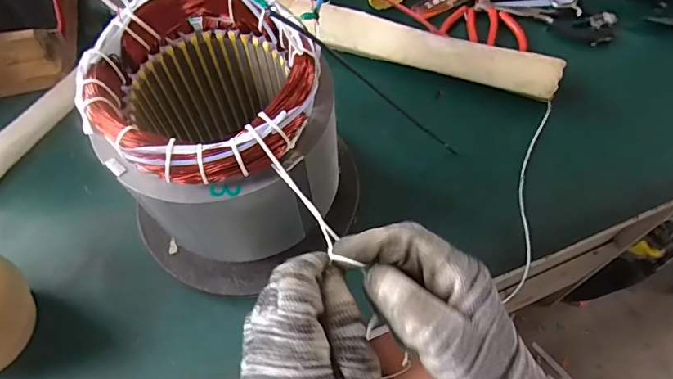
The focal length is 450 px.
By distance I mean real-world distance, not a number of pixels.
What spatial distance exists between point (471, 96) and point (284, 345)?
34.9cm

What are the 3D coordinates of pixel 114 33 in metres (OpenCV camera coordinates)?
(-0.138, -0.097, 0.295)

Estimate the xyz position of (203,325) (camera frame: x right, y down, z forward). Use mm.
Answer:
(-111, 114, 380)

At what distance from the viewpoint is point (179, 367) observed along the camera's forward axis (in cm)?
37.0

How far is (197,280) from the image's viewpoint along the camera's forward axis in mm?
378

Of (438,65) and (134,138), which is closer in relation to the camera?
(134,138)

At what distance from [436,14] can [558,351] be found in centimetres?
81.9

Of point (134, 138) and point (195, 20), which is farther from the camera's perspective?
point (195, 20)

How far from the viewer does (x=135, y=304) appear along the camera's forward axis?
392 millimetres

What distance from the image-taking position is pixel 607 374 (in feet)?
3.11

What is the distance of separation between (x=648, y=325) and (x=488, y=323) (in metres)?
1.09

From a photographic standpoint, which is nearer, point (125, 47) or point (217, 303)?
point (125, 47)

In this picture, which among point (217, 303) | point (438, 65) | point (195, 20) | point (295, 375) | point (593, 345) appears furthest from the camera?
point (593, 345)

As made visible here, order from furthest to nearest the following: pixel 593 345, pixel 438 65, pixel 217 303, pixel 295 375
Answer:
pixel 593 345
pixel 438 65
pixel 217 303
pixel 295 375

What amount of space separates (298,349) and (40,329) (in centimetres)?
28.6

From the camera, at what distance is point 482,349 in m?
0.22

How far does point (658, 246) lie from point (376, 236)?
0.82 meters

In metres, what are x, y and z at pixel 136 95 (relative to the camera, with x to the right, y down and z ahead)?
(-0.132, -0.062, 0.309)

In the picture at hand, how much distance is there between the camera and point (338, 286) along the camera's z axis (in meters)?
0.23

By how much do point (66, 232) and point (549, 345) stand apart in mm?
970

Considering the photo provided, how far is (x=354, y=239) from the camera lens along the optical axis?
24.4cm

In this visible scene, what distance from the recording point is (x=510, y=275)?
39.3 cm

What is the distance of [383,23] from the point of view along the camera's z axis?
0.47m
